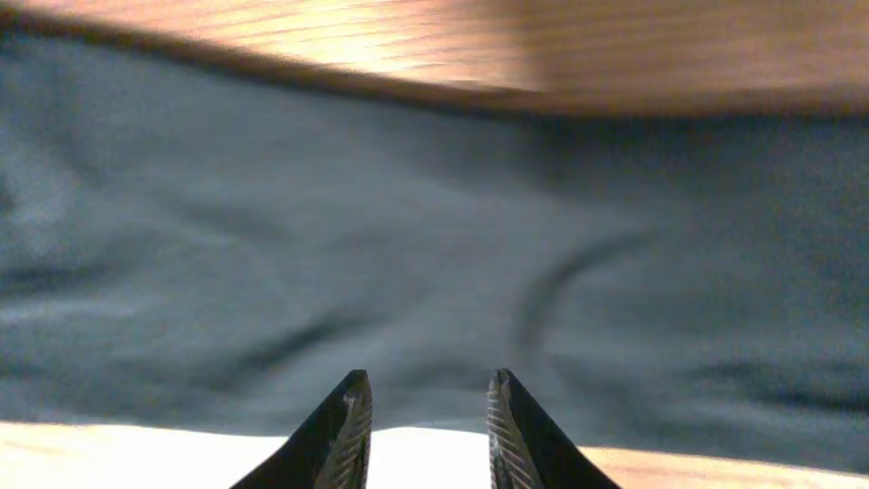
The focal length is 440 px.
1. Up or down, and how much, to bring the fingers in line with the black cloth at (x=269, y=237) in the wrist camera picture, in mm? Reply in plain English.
According to the wrist camera, the black cloth sits relative to the claw's center line at 4 mm up.
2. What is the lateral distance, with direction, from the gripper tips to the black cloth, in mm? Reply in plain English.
To line the gripper up with the black cloth, it needs to move 61 mm left.
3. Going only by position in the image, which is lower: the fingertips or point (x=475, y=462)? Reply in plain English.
Point (x=475, y=462) is lower in the image.
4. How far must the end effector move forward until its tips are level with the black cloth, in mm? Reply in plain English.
In the pointing direction, the distance still to close between the jaws and the black cloth is 80 mm.
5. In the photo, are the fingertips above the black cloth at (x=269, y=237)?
No.
